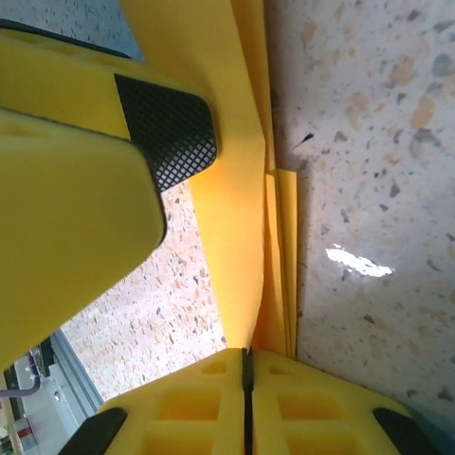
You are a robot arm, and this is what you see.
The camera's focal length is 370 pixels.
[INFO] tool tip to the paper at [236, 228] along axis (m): 0.011
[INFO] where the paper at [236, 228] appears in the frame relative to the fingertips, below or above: above
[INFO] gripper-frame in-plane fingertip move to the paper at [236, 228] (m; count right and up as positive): (-0.003, 0.034)
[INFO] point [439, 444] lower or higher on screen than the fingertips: lower
